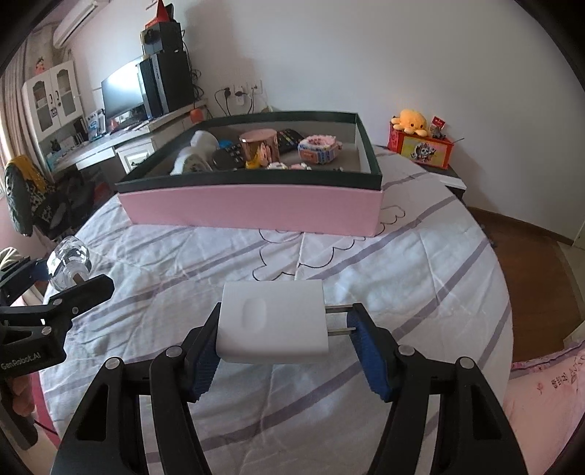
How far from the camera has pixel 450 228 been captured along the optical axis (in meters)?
0.181

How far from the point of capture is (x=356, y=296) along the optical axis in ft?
0.474

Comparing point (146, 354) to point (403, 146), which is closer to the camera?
point (146, 354)

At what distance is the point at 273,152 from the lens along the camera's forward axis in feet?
0.812

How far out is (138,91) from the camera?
3.028 ft

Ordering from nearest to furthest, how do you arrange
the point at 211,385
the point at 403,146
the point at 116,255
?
the point at 211,385
the point at 116,255
the point at 403,146

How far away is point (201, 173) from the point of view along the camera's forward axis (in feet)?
0.565

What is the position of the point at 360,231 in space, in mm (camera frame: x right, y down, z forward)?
(61, -16, 182)

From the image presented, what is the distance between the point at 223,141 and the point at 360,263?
297 millimetres

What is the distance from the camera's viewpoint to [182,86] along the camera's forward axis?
903 millimetres

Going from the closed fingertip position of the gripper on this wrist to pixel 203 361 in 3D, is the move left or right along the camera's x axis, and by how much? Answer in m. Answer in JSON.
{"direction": "left", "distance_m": 0.033}

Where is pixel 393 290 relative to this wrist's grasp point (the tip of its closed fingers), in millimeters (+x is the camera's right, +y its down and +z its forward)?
(73, -8, 15)

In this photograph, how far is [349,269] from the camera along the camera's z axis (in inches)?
6.33

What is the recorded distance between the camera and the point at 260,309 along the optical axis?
9.8cm

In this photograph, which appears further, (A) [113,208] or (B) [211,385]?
(A) [113,208]

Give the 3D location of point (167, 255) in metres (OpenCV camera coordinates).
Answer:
(-0.111, 0.005, 0.188)

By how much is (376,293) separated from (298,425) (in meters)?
0.098

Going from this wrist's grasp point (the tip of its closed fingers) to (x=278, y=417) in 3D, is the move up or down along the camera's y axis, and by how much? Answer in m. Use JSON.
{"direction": "down", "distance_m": 0.051}

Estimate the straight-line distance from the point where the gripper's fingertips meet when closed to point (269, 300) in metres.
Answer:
0.033

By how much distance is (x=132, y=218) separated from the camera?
0.226 meters

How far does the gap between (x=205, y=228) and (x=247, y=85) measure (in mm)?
1227

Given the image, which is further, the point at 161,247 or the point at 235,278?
the point at 161,247

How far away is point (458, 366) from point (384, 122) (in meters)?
1.318

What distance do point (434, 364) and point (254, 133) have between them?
0.901 ft

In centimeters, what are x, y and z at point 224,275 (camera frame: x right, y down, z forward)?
(-4.8, 1.9, 16.8)

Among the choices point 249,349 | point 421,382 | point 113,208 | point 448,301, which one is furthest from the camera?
point 113,208

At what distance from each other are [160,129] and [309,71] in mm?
810
